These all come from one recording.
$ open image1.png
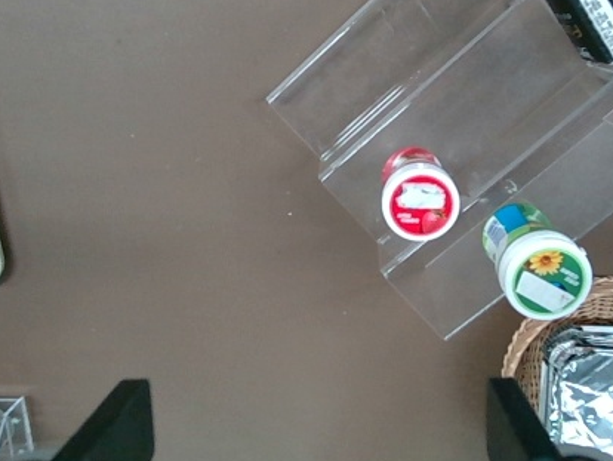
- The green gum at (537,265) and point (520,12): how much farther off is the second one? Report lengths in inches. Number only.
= 3.3
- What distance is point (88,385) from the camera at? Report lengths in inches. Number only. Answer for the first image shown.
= 27.0
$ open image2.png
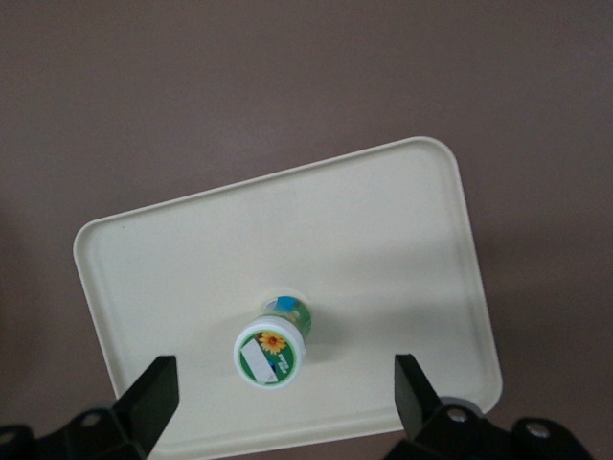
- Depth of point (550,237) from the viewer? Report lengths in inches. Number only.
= 13.1
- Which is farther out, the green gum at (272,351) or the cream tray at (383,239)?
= cream tray
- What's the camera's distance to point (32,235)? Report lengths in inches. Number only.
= 15.2
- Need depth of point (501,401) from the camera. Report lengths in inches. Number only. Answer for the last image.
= 13.9
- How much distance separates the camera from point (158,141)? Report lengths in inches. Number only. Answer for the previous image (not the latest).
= 22.8
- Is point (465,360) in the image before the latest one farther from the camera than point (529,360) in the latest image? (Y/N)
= Y
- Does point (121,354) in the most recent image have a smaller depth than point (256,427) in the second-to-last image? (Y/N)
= Y
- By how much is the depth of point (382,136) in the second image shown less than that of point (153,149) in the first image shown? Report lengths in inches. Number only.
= 9.6
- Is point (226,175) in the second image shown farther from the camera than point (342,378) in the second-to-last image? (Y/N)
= N
